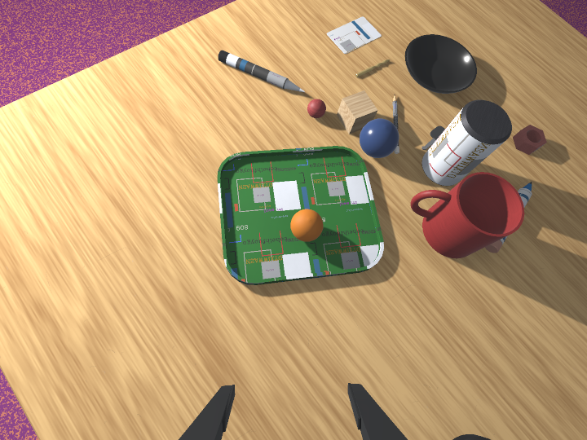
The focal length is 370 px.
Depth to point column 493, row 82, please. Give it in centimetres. 64.6
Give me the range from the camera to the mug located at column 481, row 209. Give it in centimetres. 51.6
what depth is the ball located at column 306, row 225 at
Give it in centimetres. 46.3
